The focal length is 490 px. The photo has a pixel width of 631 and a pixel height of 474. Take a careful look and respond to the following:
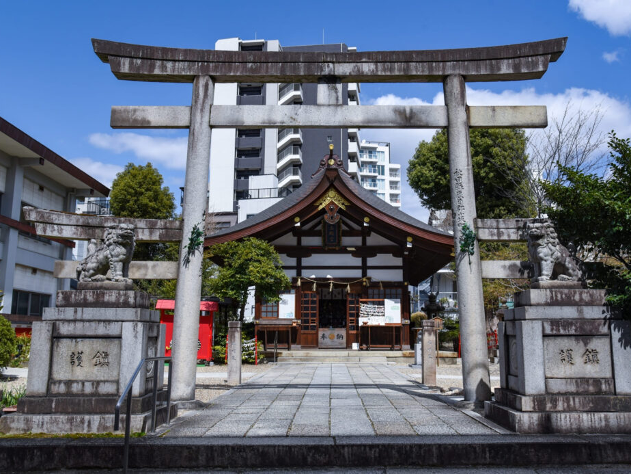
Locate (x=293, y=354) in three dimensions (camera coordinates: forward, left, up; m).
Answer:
(19.23, 0.87, -4.64)

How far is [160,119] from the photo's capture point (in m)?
8.29

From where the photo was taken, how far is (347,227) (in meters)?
20.6

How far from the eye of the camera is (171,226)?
26.1ft

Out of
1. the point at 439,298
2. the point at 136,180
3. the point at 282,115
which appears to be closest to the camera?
the point at 282,115

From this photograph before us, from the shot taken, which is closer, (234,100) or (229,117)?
(229,117)

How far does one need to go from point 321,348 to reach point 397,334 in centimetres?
321

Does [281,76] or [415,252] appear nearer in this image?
[281,76]

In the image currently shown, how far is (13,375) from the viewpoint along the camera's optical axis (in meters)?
13.1

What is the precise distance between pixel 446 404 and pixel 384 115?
493cm

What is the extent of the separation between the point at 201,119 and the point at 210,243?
10.2 metres

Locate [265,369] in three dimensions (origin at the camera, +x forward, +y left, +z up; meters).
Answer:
(16.13, 1.66, -4.36)

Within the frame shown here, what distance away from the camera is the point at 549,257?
245 inches

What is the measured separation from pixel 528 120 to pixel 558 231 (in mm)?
2063

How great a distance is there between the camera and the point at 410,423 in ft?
20.3

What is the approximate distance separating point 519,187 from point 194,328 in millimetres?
16043

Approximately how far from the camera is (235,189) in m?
47.5

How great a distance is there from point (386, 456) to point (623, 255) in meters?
5.43

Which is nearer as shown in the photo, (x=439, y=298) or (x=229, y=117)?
(x=229, y=117)

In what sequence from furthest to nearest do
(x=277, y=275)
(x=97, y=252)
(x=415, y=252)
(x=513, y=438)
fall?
(x=415, y=252), (x=277, y=275), (x=97, y=252), (x=513, y=438)

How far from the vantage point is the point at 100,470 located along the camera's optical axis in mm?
4990

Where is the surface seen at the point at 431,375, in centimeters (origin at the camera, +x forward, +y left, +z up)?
(1126, -270, -323)

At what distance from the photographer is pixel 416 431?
18.6ft
